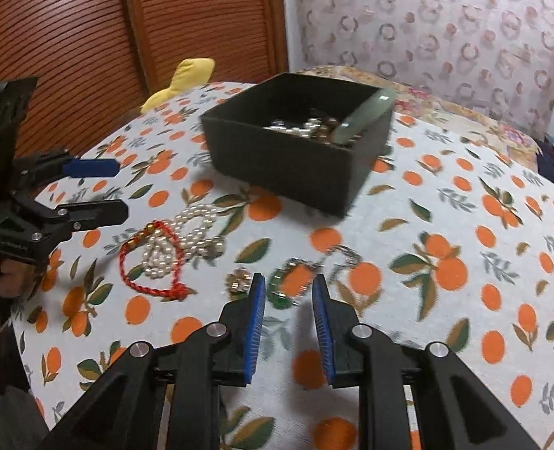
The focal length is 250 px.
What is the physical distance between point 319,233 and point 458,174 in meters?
0.158

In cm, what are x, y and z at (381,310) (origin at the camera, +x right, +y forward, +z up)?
(5.7, 12.7, -4.8)

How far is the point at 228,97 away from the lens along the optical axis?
36.6 centimetres

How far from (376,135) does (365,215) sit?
0.204ft

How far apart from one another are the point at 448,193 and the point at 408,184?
0.127ft

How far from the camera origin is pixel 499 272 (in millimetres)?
125

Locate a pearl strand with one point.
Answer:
[183, 239]

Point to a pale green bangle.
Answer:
[368,111]

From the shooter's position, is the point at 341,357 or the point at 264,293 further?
the point at 264,293

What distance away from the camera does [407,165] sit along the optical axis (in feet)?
0.683

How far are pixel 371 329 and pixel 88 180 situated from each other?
34.3 cm

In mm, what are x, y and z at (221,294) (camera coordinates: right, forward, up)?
(-34, 146, -41)

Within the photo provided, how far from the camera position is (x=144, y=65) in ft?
2.136

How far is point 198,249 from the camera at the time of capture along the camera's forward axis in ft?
0.551

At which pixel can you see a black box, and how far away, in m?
[286,160], 0.164 m

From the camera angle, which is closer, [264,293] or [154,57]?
[264,293]

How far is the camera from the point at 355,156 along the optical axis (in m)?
0.139

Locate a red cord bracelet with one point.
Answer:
(142, 268)

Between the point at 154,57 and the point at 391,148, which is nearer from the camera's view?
the point at 391,148

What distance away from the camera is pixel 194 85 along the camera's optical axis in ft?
1.847

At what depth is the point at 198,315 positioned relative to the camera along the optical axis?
137 mm

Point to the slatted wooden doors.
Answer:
(64,24)
